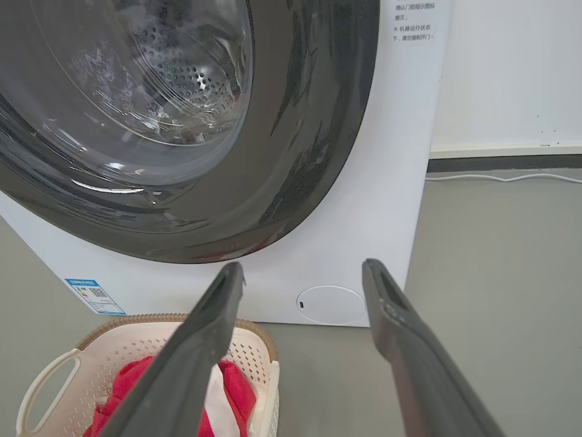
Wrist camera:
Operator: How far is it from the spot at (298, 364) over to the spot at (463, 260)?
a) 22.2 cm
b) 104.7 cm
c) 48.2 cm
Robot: c) 48.2 cm
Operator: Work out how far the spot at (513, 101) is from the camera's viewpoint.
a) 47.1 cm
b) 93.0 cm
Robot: b) 93.0 cm
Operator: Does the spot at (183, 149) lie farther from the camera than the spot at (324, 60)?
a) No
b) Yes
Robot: b) Yes
